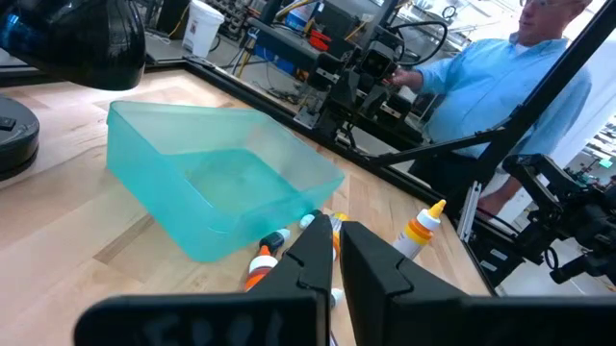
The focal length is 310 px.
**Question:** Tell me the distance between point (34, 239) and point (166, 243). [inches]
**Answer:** 3.8

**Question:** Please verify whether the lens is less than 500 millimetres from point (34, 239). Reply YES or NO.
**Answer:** YES

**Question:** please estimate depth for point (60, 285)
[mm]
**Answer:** 216

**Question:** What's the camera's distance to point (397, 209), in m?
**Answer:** 0.675

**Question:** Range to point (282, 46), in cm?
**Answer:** 114.1

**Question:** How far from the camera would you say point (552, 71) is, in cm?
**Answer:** 66.1

